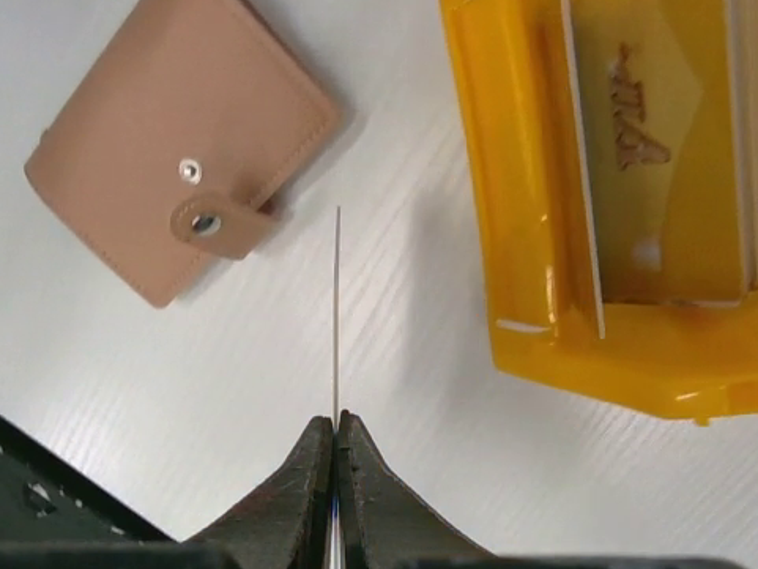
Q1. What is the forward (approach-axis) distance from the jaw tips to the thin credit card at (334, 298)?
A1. About 81 mm, forward only.

